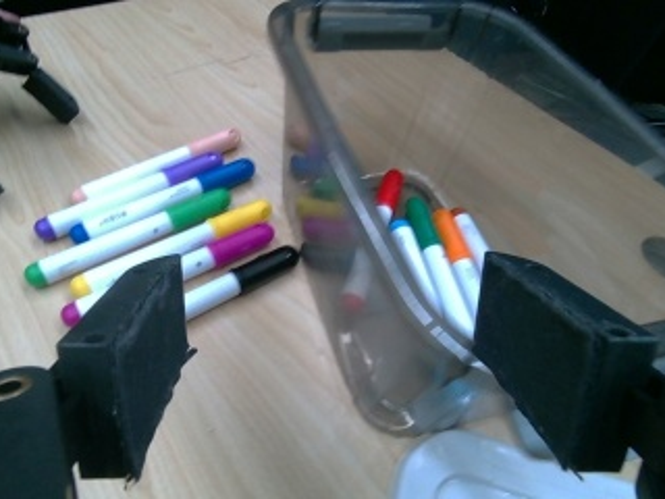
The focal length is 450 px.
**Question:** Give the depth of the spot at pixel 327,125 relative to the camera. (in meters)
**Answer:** 0.185 m

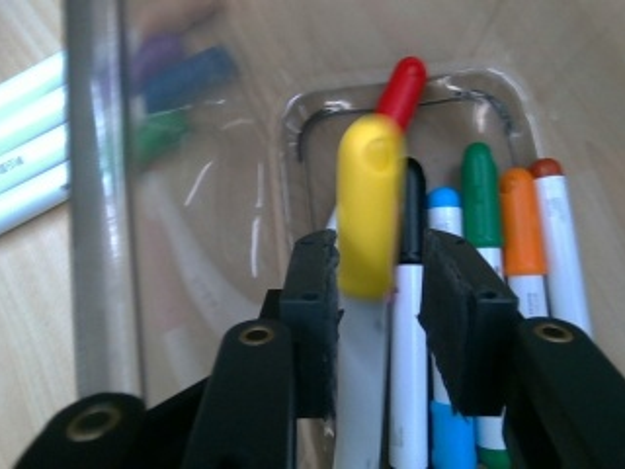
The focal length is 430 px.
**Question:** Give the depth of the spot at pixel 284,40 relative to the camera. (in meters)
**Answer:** 0.213 m

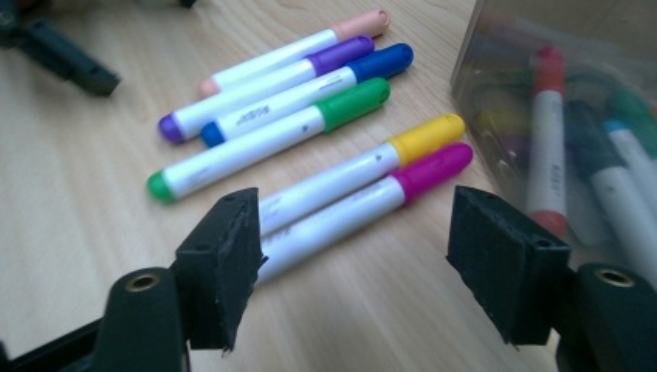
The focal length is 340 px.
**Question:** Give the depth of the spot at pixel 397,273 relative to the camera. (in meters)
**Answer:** 0.148 m

